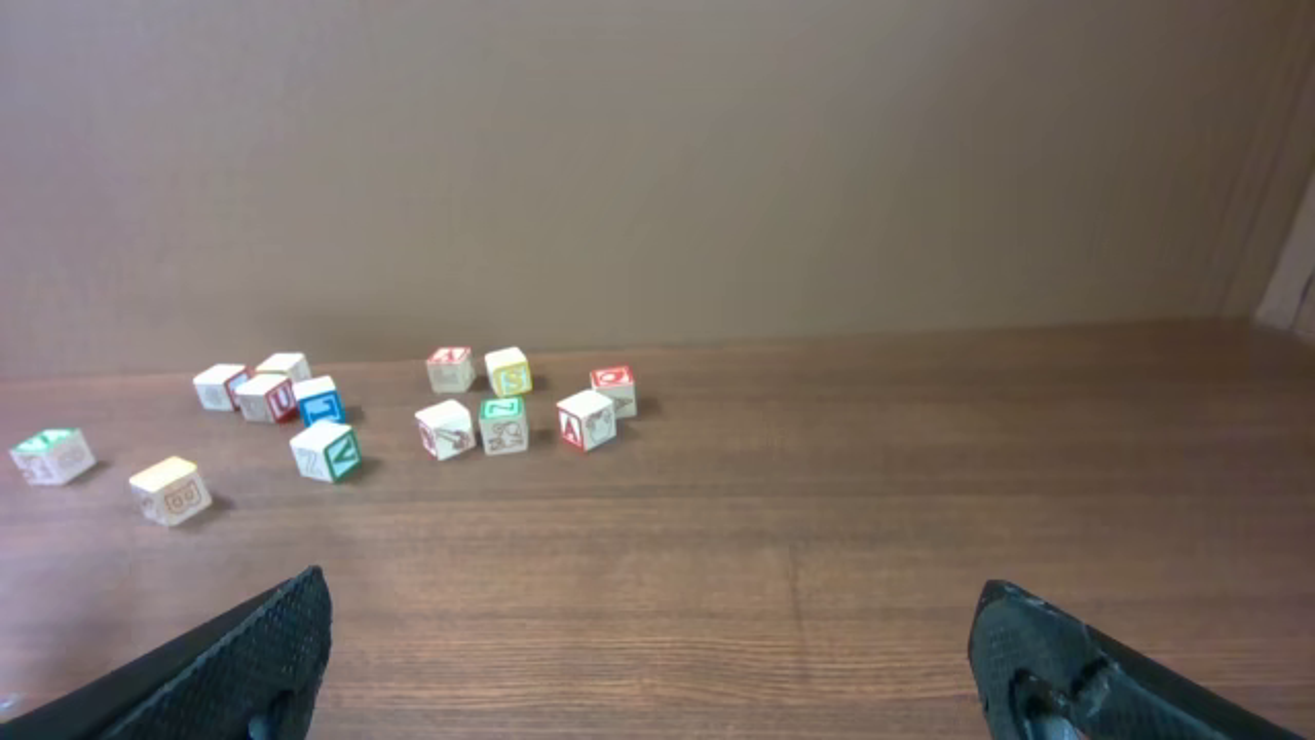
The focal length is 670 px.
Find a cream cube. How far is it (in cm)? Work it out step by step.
Location: (167, 486)
Endpoints: (157, 464), (184, 519)
Span in pixels = sqrt((184 - 157)^2 + (519 - 464)^2) = 61 px
Actual span: about 4.0 cm
Distance from the camera = focal length * actual span / span in pixels = 670 * 4.0 / 61 = 43.9 cm
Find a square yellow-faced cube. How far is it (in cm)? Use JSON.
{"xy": [508, 366], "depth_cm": 54.5}
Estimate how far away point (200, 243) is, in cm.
59.4
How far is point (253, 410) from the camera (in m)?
0.538
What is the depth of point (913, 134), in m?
0.545
